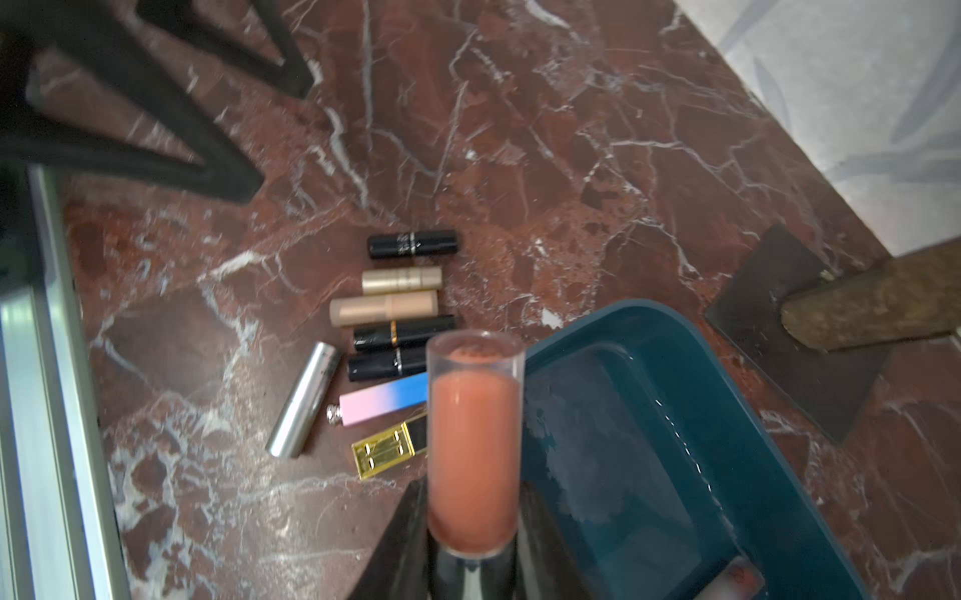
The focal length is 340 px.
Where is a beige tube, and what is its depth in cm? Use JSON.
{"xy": [368, 309], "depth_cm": 26.7}
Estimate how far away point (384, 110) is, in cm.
34.6
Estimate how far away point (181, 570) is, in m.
0.219
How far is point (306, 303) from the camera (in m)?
0.280
